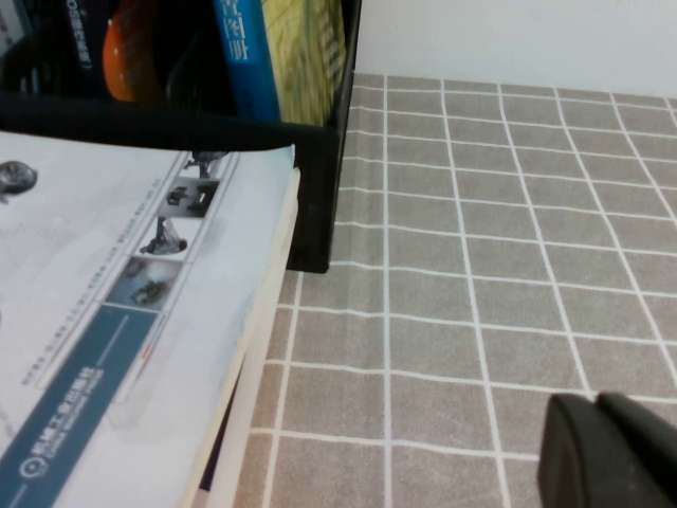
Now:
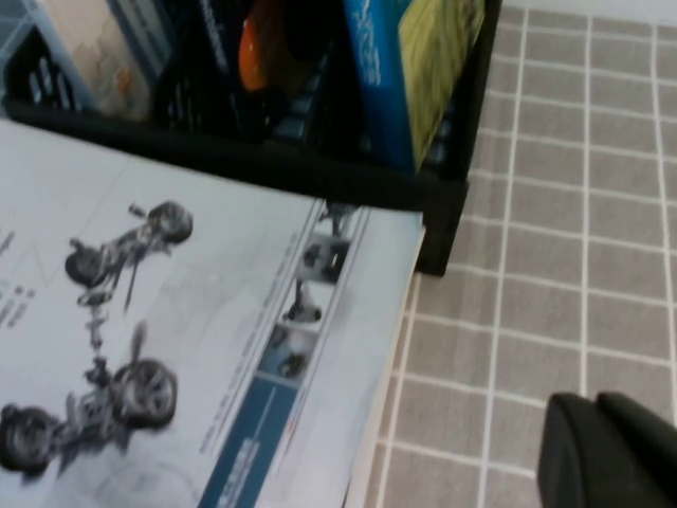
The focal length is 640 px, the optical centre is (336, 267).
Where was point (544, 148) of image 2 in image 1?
[414, 170]
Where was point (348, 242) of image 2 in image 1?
[217, 181]
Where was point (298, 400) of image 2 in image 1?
[157, 325]
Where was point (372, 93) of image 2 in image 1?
[240, 68]
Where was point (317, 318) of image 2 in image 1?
[182, 248]
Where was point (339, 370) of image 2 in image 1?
[207, 295]
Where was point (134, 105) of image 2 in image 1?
out of view
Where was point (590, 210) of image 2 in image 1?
[465, 214]
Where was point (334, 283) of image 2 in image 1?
[202, 216]
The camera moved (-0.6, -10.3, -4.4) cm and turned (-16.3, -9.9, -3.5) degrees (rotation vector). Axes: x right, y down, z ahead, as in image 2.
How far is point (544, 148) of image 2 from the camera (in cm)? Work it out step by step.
Match in image 1: (414, 170)
Lens distortion: small
Without the rotation = (414, 170) rotated by (16.3, 9.9, 3.5) degrees = (556, -29)
Disparity in y = -29 - 148 = -177 px
Pixels from centre = -29 - 267 = -296 px
Depth = (focal length * move down - pixels from centre * move ahead) / disparity = (640 * (-10.3) - (-296) * (-4.4)) / (-177) = (-6592 - 1302.4) / (-177) = -7894.4 / (-177) = 44.6 cm
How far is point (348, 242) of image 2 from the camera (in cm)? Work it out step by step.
Match in image 1: (217, 181)
Lens distortion: small
Without the rotation = (217, 181) rotated by (16.3, 9.9, 3.5) degrees = (336, -19)
Disparity in y = -19 - 242 = -261 px
Pixels from centre = -19 - 267 = -286 px
Depth = (focal length * move down - pixels from centre * move ahead) / disparity = (640 * (-10.3) - (-286) * (-4.4)) / (-261) = (-6592 - 1258.4) / (-261) = -7850.4 / (-261) = 30.1 cm
